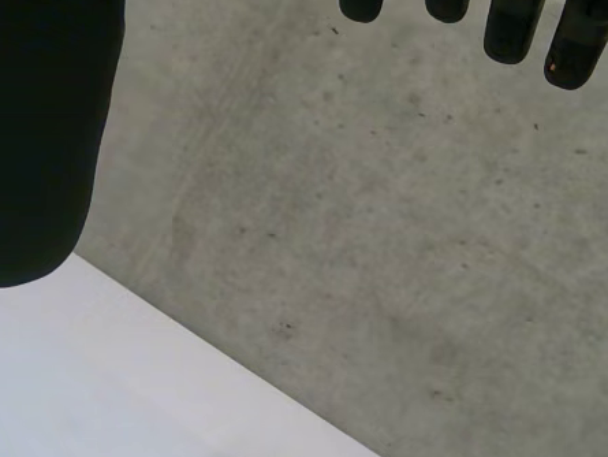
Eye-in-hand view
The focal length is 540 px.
What's the depth of pixel (x=573, y=329) in this frame? In cm, please.

Estimated at 61.6 cm.

How far away does pixel (x=420, y=129) sit from the point where this was shot? In cm, please.

That's 63.3 cm.

Which is further off, pixel (x=288, y=155) or pixel (x=43, y=326)?

Pixel (x=288, y=155) is deeper.

Find the distance between pixel (x=410, y=73) and the camera. In cm, please.

Roughly 62.9 cm.

